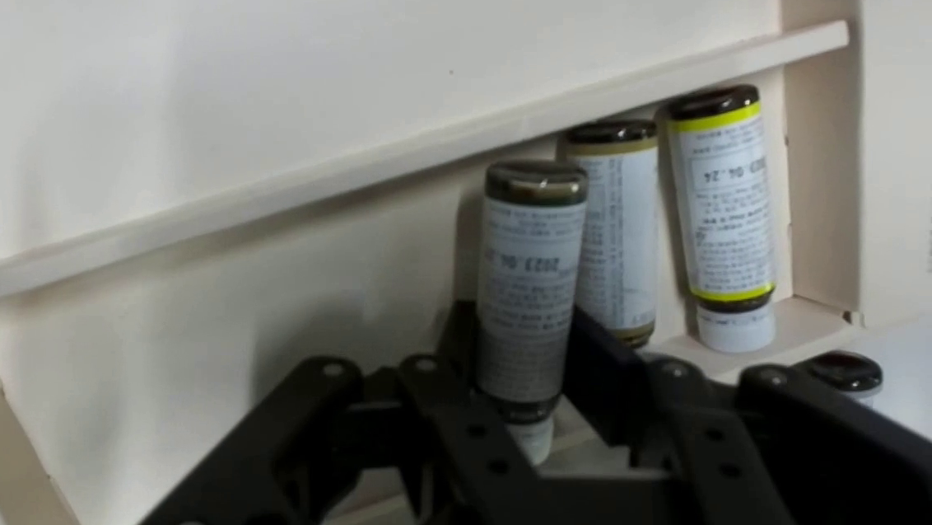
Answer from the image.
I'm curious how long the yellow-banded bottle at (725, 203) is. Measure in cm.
7.9 cm
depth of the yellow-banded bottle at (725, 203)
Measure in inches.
6.7 in
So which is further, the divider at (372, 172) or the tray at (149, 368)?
The tray
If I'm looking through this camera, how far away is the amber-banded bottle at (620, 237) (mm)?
164 mm
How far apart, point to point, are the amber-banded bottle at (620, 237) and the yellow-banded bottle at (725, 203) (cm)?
3.3 cm
